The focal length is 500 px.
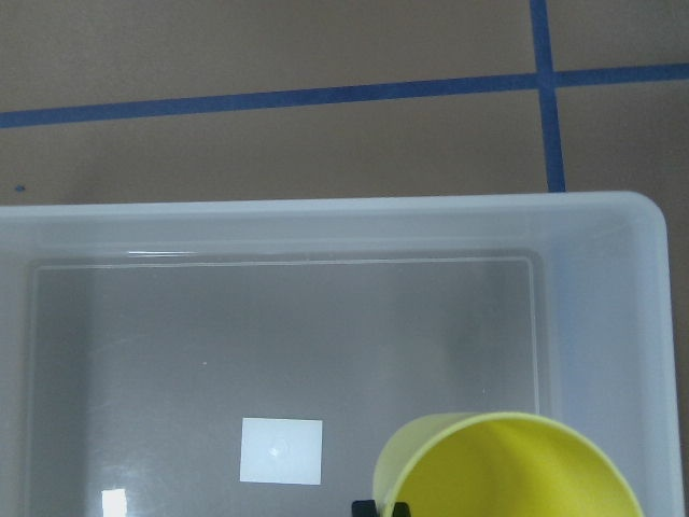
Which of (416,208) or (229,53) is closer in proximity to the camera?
(416,208)

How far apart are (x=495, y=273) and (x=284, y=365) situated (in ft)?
0.430

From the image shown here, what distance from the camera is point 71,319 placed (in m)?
0.292

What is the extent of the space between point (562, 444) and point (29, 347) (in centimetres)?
28.6

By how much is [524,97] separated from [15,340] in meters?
0.331

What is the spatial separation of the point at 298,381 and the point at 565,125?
0.215 meters

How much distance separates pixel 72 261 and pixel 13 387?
0.260 ft

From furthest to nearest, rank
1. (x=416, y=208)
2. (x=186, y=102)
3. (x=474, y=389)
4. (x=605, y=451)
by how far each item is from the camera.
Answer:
(x=186, y=102) → (x=474, y=389) → (x=605, y=451) → (x=416, y=208)

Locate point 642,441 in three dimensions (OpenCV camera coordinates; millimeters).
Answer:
(115, 70, 194)

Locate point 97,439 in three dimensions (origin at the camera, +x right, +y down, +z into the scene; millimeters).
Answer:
(-141, 102, 285)

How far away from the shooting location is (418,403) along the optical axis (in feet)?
0.921

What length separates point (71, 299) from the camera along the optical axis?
293mm

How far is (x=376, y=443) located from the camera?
0.917 ft

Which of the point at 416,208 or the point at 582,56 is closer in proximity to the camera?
the point at 416,208

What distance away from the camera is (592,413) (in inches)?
9.38

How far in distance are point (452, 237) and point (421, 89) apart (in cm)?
9.4

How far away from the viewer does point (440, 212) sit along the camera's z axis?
199mm

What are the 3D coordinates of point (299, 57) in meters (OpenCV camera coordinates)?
(-0.027, -0.124, 0.304)

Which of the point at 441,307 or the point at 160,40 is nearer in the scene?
the point at 441,307

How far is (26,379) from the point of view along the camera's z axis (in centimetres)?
28.9

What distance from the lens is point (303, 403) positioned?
0.283m

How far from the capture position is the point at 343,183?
296 millimetres

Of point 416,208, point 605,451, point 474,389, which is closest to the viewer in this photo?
point 416,208
